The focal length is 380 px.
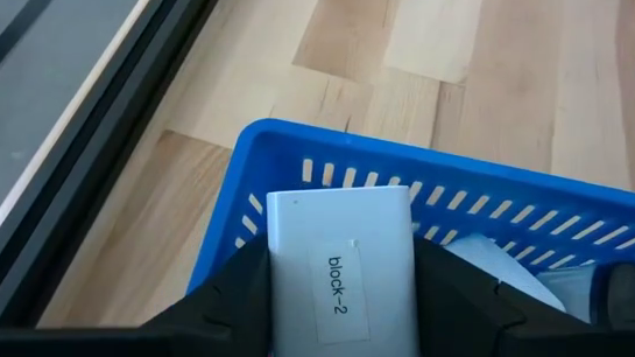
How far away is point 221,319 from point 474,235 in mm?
98

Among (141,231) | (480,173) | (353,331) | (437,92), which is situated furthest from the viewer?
(437,92)

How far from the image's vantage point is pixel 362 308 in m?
0.09

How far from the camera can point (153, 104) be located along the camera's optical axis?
173mm

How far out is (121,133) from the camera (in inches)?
6.30

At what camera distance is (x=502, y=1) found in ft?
0.69

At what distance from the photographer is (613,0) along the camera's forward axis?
21.4 centimetres

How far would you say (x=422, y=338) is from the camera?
9.2cm

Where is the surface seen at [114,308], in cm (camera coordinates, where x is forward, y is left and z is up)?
(14.1, 7.8, -5.0)

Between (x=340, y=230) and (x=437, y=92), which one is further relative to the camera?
(x=437, y=92)

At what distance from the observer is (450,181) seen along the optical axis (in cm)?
11.1

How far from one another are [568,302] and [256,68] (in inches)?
6.22

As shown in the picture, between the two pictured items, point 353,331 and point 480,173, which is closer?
point 353,331

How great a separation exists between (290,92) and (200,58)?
49 mm

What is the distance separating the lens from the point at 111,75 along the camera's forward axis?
163mm

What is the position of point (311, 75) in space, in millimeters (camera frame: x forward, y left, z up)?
(187, 3, 51)

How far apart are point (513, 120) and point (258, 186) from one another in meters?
0.13

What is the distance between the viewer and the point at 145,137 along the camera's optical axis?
16.8cm

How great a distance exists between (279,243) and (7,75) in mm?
1372

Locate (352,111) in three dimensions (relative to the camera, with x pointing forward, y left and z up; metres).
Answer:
(0.179, -0.016, 0.032)

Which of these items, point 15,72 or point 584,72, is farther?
point 15,72

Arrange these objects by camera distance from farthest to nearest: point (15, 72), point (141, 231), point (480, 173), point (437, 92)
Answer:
1. point (15, 72)
2. point (437, 92)
3. point (141, 231)
4. point (480, 173)

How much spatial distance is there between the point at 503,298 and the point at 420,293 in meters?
0.03
